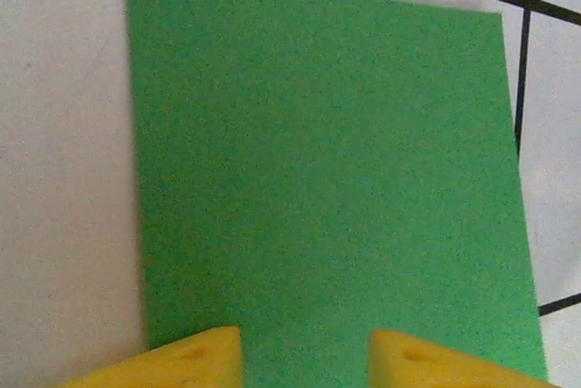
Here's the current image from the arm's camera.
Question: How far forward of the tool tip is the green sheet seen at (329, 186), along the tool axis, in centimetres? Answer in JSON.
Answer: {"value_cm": 2.7}

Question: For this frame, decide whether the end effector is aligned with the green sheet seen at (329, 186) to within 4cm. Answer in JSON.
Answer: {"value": true}

